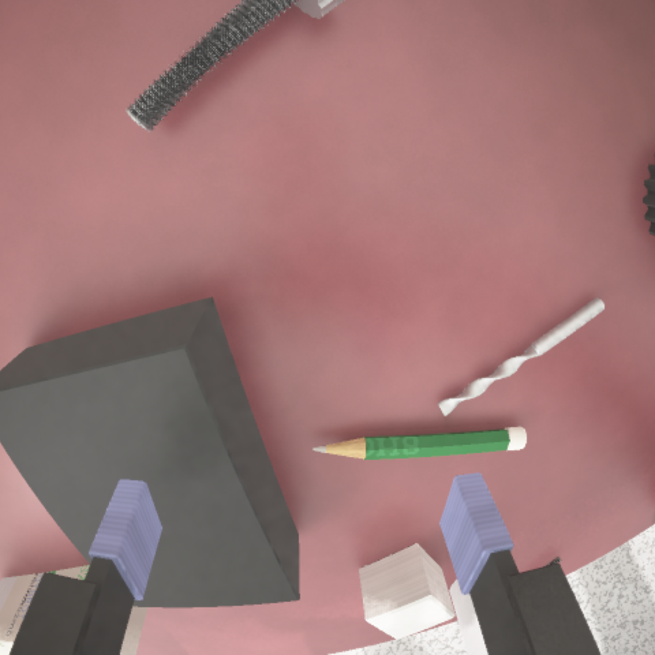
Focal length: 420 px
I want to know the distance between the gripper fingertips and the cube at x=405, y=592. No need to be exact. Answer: 5 inches
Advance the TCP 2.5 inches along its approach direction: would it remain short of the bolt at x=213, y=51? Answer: no
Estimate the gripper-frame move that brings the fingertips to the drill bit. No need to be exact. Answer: right 4 inches, up 1 inch and forward 2 inches
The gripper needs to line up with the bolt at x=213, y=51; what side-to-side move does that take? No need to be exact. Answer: left 1 inch
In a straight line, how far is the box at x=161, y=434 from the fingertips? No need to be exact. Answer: 2 inches
